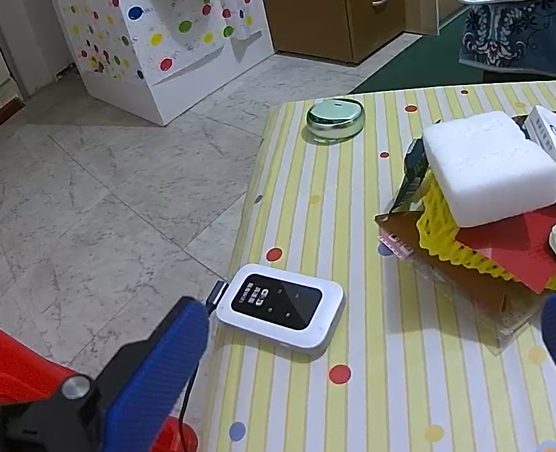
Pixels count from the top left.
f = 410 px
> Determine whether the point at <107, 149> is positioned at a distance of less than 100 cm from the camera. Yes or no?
no
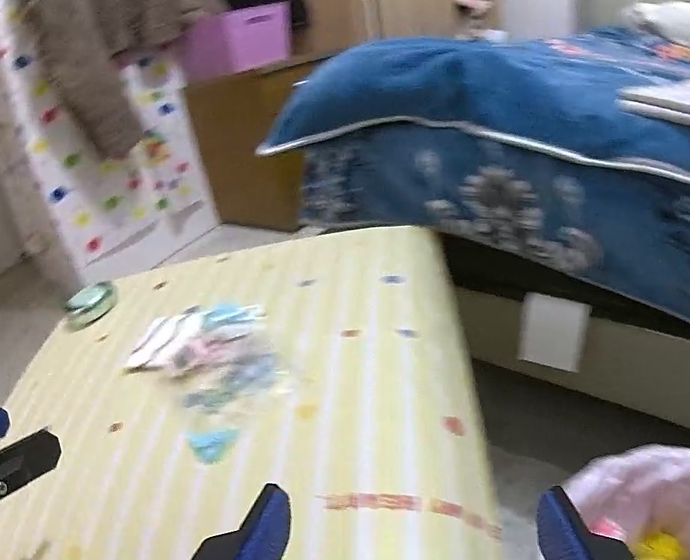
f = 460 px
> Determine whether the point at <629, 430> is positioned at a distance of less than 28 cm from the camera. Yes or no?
no
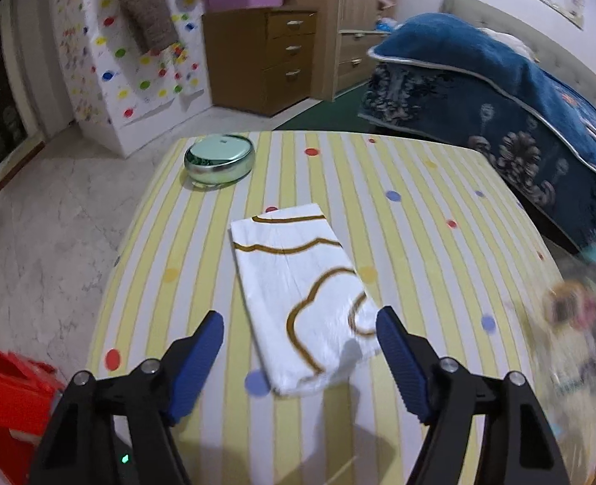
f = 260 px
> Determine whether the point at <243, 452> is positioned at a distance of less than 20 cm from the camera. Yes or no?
yes
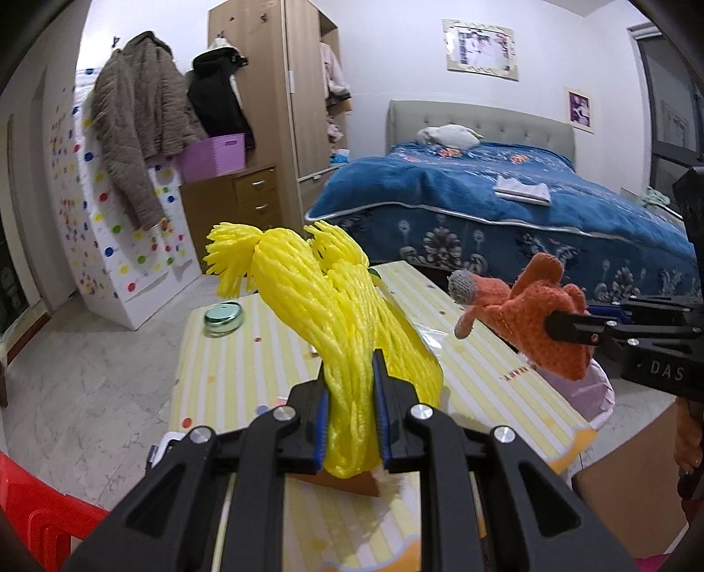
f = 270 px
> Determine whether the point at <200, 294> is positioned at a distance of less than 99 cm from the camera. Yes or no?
no
